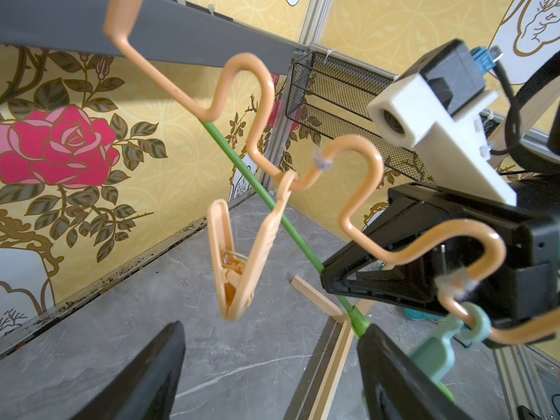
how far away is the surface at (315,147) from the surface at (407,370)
About 0.697 metres apart.
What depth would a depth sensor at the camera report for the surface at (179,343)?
Estimated at 0.090 metres.
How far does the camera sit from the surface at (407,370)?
Roughly 0.072 metres.
